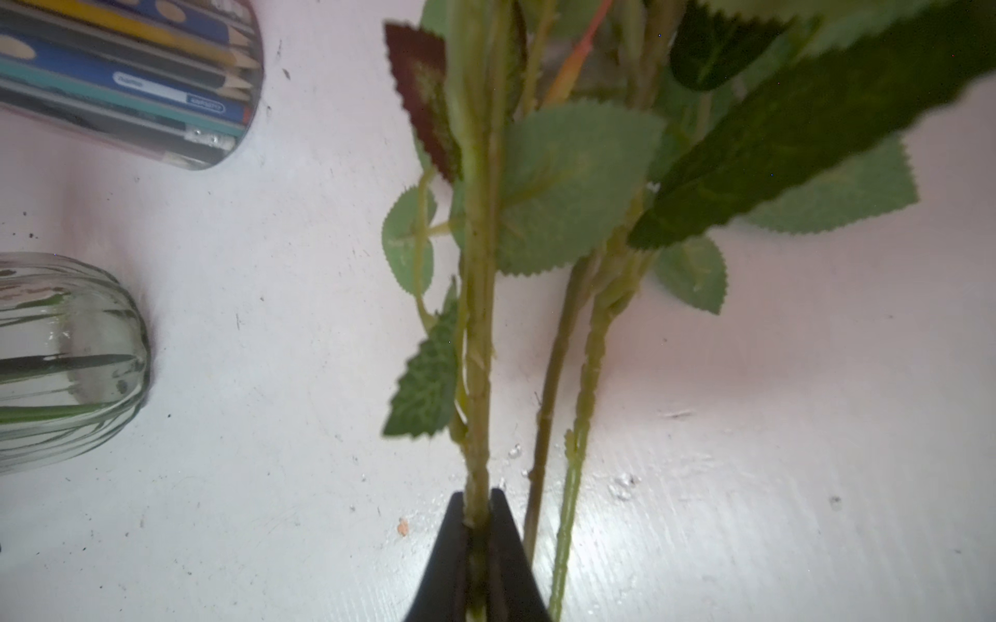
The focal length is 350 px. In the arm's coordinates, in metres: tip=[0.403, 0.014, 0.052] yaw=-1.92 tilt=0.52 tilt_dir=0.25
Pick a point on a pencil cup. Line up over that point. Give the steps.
Pencil cup: pixel (143, 74)
Spot straight below the gripper: (516, 446)
Offset right in the image ≈ -0.131 m
Offset up in the image ≈ 0.129 m
Image right, in the arm's axes = (cos(yaw), sin(yaw)) = (cos(-1.92), sin(-1.92)) = (-0.342, -0.940)
Image up, in the arm's axes = (-sin(yaw), cos(yaw)) = (0.940, -0.342)
Move = offset right · image right + offset up · image up = -0.131 · (-0.342, -0.940) + 0.129 · (0.940, -0.342) = (0.166, 0.079) m
Target = tip + move = (0.403, 0.014) + (0.166, 0.079) = (0.569, 0.093) m
Distance to move = √(0.166² + 0.079²) = 0.184 m
Lined up before moving (within 0.02 m)? 0.184 ≥ 0.02, so no
